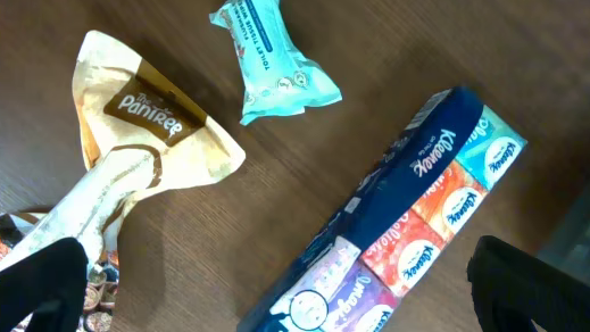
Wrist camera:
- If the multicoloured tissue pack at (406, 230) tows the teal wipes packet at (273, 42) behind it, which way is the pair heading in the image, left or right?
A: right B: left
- A
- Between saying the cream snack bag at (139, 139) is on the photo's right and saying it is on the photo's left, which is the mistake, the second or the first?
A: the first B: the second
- A
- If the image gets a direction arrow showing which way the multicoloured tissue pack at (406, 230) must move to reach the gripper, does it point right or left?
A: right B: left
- B
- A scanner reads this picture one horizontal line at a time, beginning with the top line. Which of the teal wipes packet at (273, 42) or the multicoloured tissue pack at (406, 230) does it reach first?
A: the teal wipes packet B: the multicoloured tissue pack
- A
